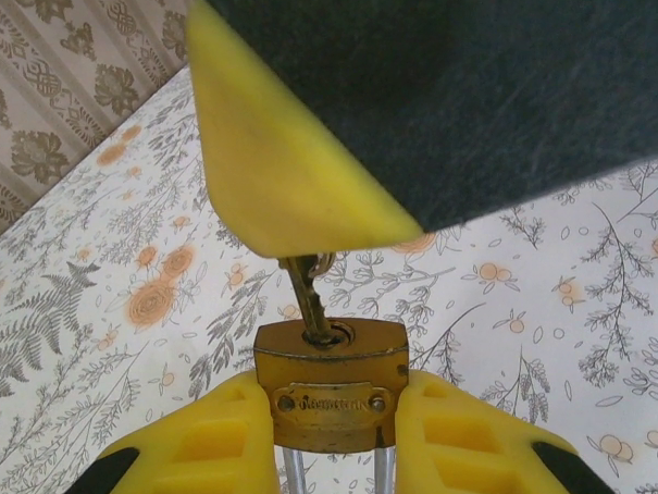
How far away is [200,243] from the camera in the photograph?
381 millimetres

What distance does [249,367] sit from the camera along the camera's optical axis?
29.0 centimetres

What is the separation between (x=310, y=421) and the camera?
86 millimetres

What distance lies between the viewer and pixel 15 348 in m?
0.364

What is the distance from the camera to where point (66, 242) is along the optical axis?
438mm

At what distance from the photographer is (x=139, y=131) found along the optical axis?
1.781 ft

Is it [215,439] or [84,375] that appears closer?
[215,439]

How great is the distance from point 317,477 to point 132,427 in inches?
5.40

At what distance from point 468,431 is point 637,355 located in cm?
21.5

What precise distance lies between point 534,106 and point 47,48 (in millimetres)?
643

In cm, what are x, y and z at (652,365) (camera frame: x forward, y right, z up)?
(22.4, 17.2, -6.3)

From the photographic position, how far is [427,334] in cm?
27.0

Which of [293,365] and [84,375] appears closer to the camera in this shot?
[293,365]

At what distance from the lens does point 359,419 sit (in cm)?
8.5

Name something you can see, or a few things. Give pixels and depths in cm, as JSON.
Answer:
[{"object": "brass-coloured key", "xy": [303, 297], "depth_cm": 8.5}, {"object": "small brass padlock", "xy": [333, 387], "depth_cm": 8.3}]

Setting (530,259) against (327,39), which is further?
(530,259)

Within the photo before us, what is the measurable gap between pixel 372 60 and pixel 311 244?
0.026m

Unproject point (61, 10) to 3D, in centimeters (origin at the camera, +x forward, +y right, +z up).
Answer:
(51.5, -33.2, 29.3)
